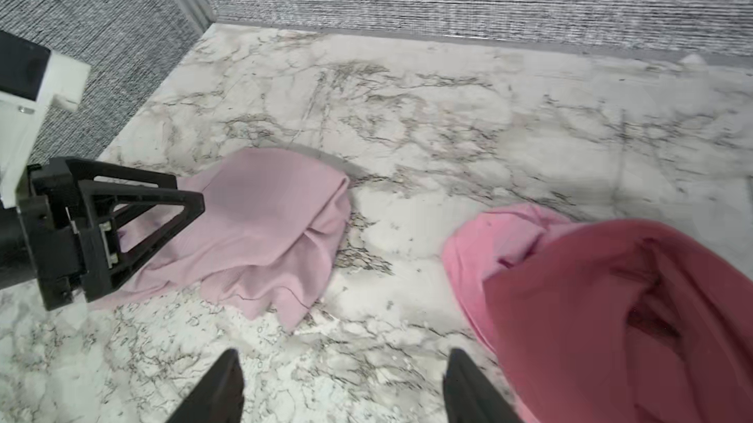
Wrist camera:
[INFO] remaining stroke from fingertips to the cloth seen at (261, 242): 25.8 cm.
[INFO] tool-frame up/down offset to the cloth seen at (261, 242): 15.8 cm down.
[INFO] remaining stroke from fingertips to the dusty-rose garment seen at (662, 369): 5.6 cm.
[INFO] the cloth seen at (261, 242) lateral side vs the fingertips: Left.
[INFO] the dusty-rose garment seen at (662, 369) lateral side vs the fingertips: Right.
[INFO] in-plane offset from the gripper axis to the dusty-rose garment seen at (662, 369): 16.7 cm to the right / 8.2 cm down.
